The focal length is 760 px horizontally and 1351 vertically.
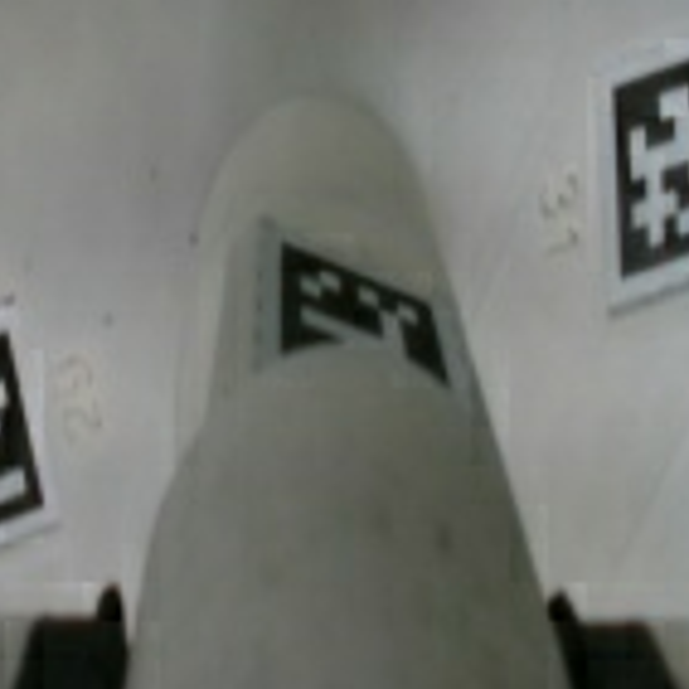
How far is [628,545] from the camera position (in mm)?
155

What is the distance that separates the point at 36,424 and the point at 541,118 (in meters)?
0.095

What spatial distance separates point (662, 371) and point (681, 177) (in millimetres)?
21

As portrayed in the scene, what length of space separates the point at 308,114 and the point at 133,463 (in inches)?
1.95

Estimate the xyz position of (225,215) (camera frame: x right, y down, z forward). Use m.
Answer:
(-0.020, -0.012, 0.126)

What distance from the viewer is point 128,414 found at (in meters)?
0.138

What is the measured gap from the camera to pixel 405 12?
128 millimetres

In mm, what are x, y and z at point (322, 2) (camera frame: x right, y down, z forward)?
(-4, -32, 126)

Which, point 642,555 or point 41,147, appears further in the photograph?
point 642,555

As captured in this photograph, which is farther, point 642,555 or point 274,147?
point 642,555

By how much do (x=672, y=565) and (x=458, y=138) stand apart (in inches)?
2.61

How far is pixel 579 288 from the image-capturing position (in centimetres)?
14.3

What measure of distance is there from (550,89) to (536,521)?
0.047 m

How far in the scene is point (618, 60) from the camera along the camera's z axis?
0.134 meters

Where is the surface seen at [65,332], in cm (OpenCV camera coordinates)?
(-5.0, -0.1, 13.3)

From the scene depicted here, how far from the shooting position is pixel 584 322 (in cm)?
14.4

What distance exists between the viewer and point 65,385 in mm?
136

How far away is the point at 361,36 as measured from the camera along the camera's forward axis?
5.06 inches

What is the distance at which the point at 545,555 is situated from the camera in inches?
6.06

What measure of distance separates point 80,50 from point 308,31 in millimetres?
38

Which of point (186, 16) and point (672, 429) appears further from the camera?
point (672, 429)
